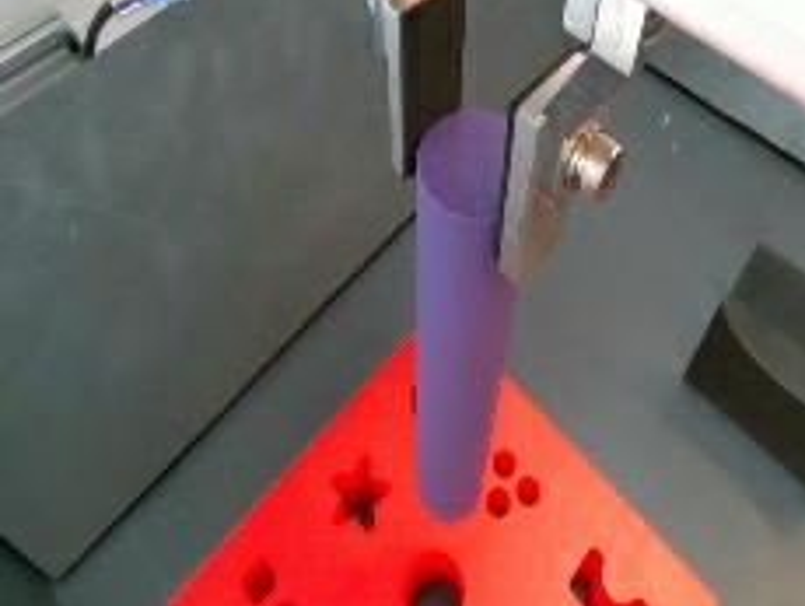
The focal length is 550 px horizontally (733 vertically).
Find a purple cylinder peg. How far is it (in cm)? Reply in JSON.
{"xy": [463, 306], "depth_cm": 16.5}
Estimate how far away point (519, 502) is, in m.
0.340
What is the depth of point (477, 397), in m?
0.198
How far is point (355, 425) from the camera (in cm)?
36.7
